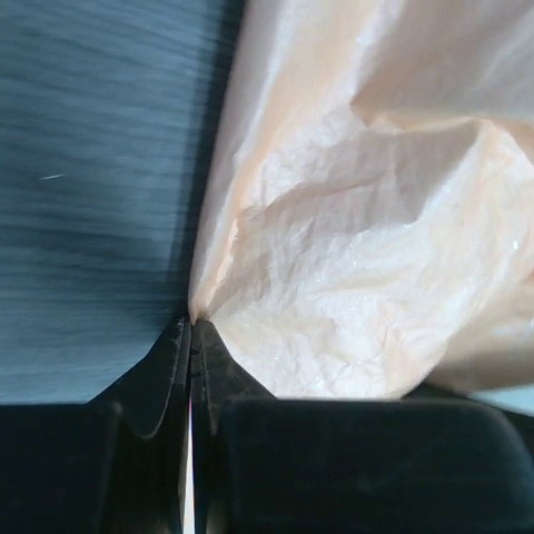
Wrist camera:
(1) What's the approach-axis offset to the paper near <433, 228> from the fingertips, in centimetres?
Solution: The paper near <433, 228> lies ahead of the gripper tips, along the gripper axis, by 3.3 centimeters.
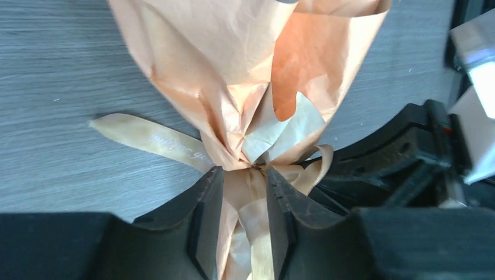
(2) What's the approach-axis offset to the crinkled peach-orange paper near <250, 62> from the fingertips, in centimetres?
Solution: The crinkled peach-orange paper near <250, 62> lies ahead of the gripper tips, along the gripper axis, by 2.1 centimeters.
